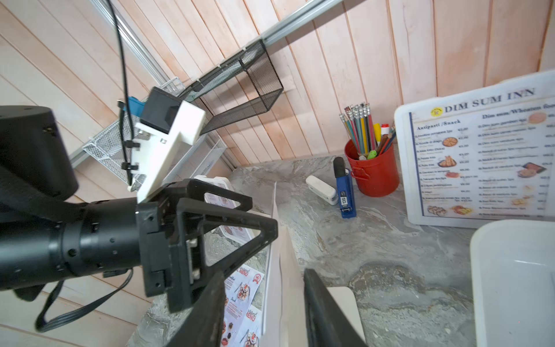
**By how much, and which way, is the cup @ <373, 172> off to the side of the gripper? I need it in metres.**
right 0.230 metres

**Is the cup @ <373, 172> still farther away than 0.2 metres along the line the tool tip is pointing?**
yes

